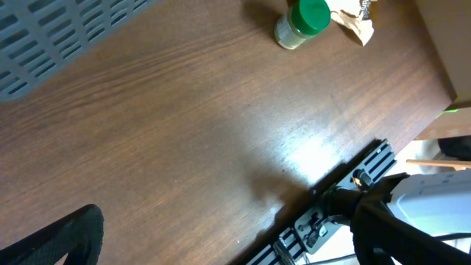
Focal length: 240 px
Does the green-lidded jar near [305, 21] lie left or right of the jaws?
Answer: Easy: right.
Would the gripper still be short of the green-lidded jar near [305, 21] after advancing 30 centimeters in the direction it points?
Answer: yes
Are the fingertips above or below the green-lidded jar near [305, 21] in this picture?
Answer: The fingertips appear below the green-lidded jar near [305, 21] in the picture.
